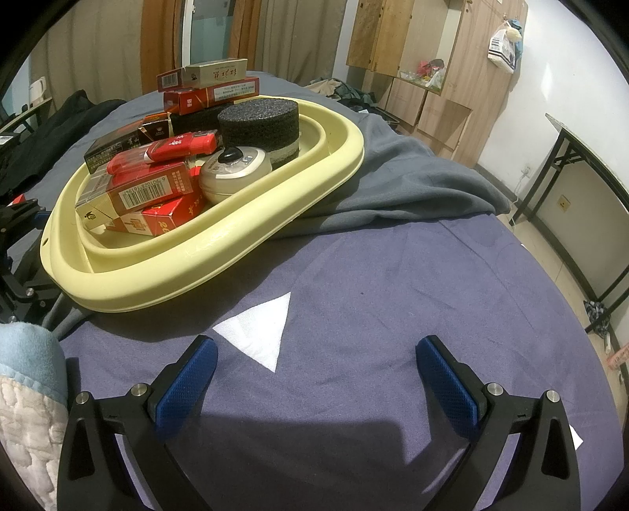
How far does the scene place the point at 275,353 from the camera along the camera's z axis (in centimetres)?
11.0

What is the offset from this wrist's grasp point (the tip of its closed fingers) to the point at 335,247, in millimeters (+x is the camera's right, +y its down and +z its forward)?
(13, -49, 25)

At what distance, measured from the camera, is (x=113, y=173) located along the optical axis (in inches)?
4.55

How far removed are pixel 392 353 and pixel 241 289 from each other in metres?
0.086

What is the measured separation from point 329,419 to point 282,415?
0.021 meters

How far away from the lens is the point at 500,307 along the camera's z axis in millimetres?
130

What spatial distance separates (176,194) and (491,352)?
0.723 feet

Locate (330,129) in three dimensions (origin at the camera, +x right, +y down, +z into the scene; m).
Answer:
(0.014, -0.118, 0.186)

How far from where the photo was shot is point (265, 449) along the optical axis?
81 mm

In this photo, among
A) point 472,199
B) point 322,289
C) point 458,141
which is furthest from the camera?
point 458,141

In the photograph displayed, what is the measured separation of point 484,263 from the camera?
15.2 cm

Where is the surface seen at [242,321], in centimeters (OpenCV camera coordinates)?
(-3.6, 2.8, 11.8)

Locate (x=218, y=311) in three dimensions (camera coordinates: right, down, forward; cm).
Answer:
(-5.0, 2.3, 11.9)

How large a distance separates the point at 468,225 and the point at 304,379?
0.175 m

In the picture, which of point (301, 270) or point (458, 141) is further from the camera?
point (458, 141)

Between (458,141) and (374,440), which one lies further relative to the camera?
(458,141)

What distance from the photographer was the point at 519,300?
0.441 feet

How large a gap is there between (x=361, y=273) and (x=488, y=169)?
1.876 m

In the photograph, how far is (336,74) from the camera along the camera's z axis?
5.300 ft

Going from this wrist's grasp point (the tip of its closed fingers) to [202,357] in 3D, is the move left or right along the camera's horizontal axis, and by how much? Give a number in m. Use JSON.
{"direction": "left", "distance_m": 0.048}

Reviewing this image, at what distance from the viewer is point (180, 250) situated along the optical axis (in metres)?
0.094

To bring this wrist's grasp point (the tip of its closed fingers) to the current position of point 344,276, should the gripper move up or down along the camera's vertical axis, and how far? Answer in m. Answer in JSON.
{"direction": "up", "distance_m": 0.030}

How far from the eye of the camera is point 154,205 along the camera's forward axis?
132 mm

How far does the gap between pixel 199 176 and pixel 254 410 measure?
13.8 cm

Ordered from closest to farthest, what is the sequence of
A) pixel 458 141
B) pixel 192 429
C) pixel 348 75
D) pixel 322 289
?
1. pixel 192 429
2. pixel 322 289
3. pixel 458 141
4. pixel 348 75

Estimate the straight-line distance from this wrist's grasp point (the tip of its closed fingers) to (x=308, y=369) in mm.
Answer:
26

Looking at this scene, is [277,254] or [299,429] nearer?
[299,429]
